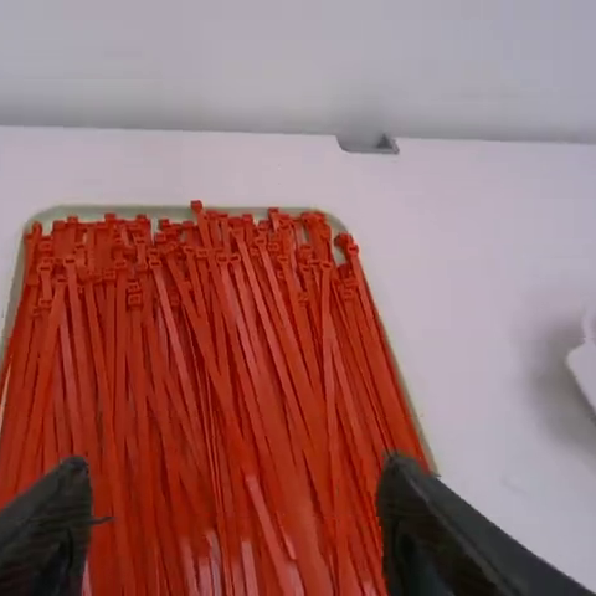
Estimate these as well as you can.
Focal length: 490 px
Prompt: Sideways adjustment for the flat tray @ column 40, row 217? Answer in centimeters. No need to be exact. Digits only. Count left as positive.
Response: 15

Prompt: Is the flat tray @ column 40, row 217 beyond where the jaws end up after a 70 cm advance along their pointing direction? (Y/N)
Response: N

